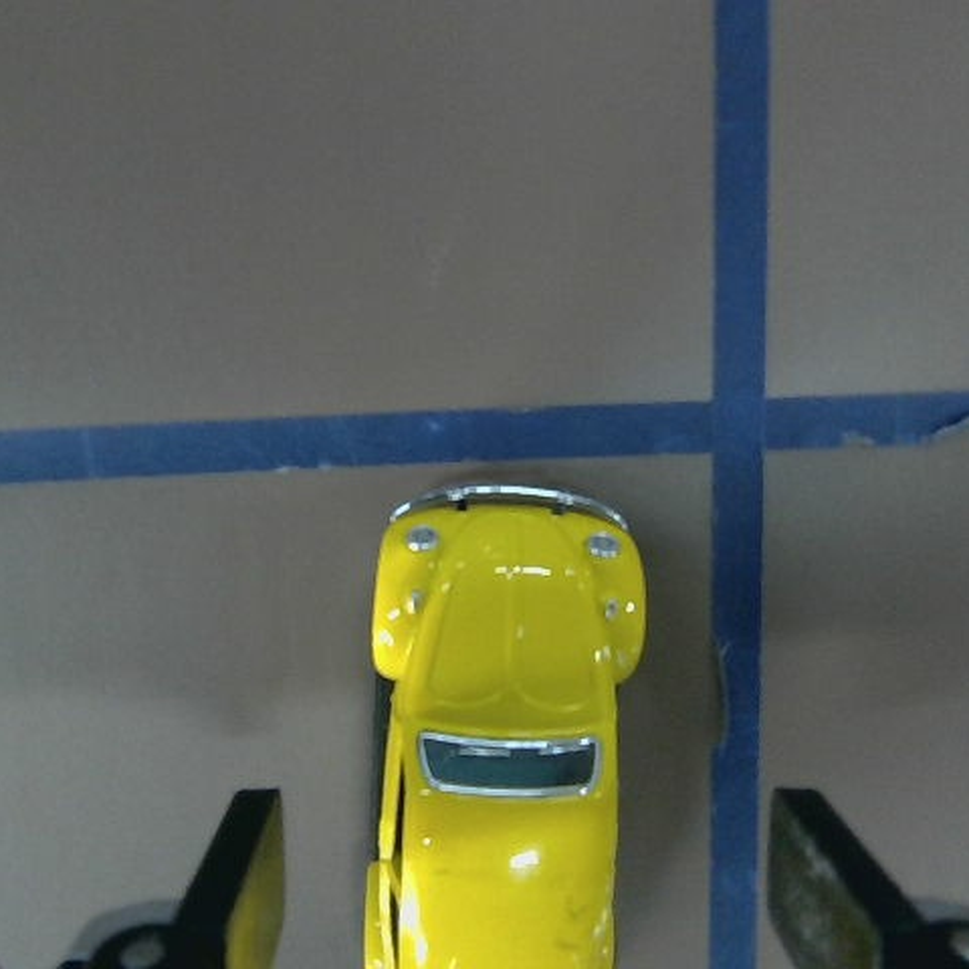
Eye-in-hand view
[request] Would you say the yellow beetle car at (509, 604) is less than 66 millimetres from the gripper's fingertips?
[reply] Yes
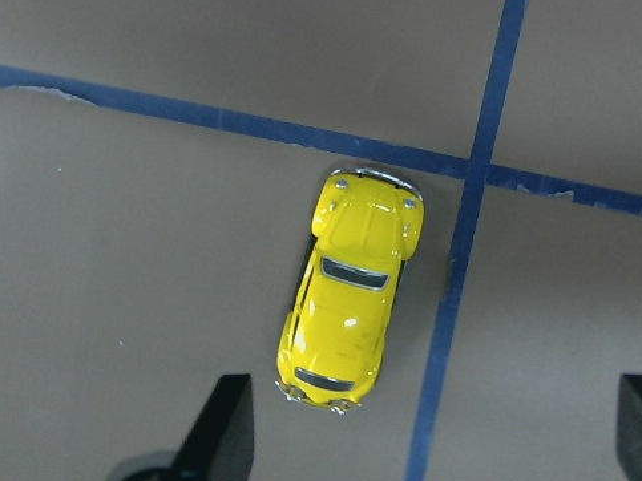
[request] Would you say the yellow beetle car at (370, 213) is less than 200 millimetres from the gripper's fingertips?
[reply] Yes
